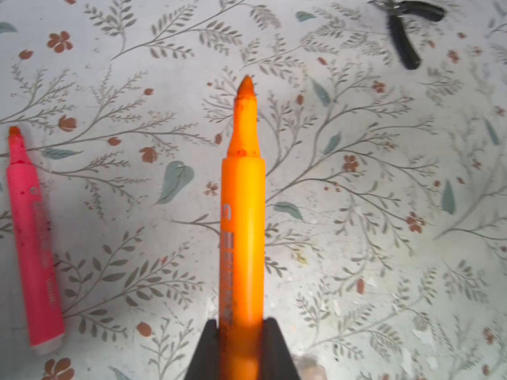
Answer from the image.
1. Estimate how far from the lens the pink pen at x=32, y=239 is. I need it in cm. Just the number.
15.1
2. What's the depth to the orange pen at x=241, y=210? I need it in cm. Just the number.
8.6
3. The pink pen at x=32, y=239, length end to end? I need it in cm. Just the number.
12.3
